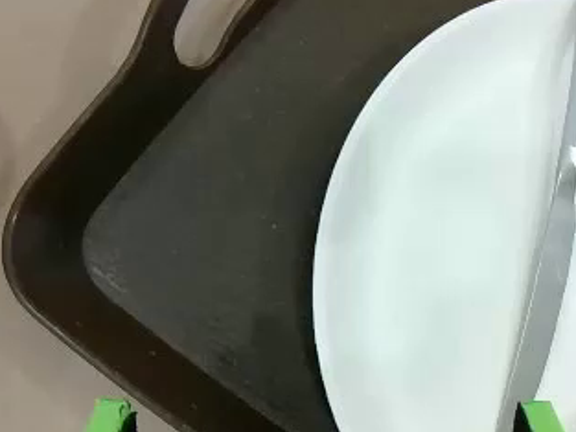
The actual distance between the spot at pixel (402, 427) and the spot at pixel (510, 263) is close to eight centimetres.
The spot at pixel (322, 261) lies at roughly twenty-two centimetres from the camera.
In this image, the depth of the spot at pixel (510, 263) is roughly twenty-four centimetres.
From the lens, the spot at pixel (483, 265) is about twenty-four centimetres away.
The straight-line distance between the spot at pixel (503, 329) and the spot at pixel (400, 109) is nine centimetres.
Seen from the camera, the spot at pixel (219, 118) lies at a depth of twenty-five centimetres.
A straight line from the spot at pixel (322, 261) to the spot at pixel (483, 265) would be six centimetres long.
